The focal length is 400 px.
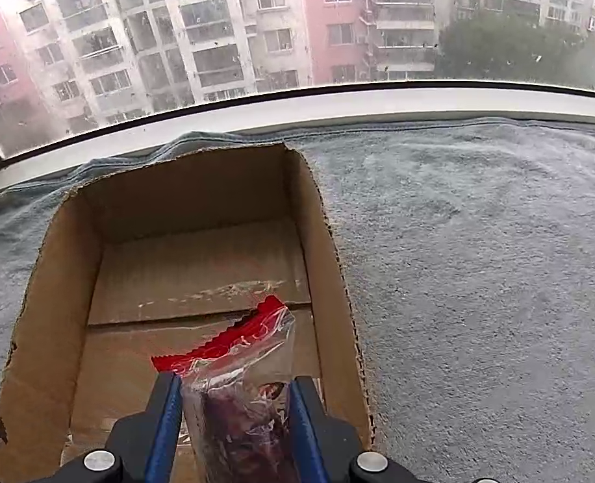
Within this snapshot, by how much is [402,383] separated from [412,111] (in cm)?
27.5

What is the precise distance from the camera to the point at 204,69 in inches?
14.43

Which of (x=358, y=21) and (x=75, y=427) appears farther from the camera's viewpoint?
(x=358, y=21)

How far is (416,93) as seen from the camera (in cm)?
39.4

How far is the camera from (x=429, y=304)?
0.246 m

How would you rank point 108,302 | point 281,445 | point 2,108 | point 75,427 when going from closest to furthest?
point 281,445, point 75,427, point 108,302, point 2,108

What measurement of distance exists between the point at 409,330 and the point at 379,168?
155 mm

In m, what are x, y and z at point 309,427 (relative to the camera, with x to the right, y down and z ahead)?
(0.004, 0.044, 0.089)

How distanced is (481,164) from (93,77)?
384mm

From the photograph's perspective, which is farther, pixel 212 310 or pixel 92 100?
pixel 92 100

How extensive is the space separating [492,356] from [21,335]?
0.900ft

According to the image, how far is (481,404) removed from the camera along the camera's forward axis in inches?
7.77

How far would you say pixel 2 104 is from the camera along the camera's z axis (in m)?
0.338

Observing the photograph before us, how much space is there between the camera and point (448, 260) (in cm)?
26.8

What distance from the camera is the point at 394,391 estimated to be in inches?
8.22

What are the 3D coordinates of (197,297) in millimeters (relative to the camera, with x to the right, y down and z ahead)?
(-65, 36, 255)

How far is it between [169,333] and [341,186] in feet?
0.587

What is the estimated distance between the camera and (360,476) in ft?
0.233

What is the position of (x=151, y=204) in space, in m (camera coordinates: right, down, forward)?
(-0.105, -0.028, 0.279)

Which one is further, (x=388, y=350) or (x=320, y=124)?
(x=320, y=124)

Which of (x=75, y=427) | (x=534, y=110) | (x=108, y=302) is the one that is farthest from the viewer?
(x=534, y=110)

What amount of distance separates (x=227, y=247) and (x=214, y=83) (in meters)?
0.193

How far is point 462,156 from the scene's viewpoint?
1.126 feet
